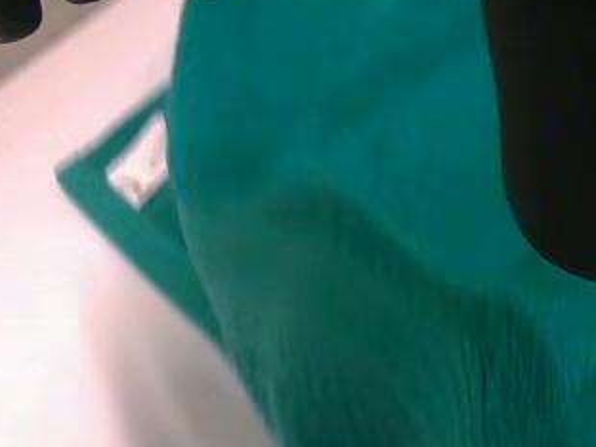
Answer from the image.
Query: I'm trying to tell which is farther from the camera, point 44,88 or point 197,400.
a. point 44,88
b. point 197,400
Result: a.
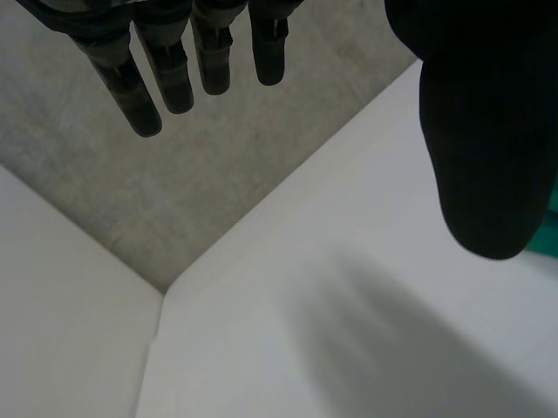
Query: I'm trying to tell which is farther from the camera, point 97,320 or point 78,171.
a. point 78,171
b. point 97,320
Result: a.
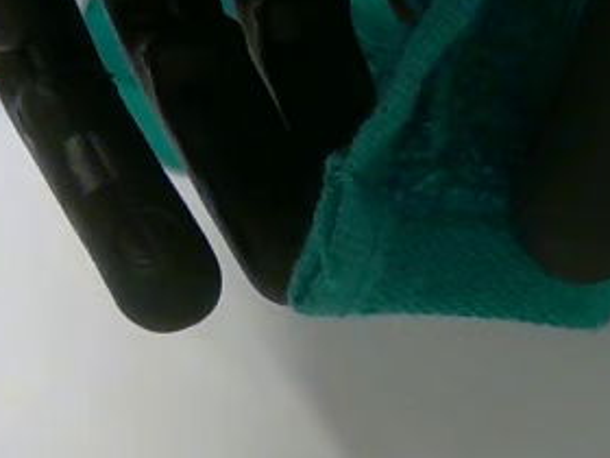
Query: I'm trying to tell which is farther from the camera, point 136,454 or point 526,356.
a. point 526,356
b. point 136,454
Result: b.
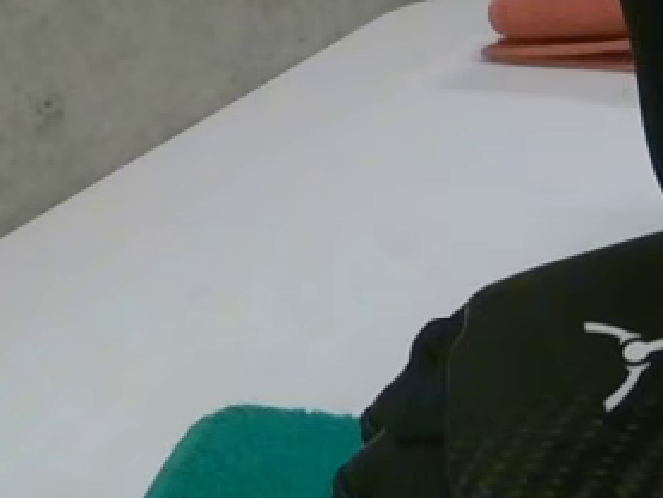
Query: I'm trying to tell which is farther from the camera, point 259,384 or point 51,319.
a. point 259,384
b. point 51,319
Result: b.
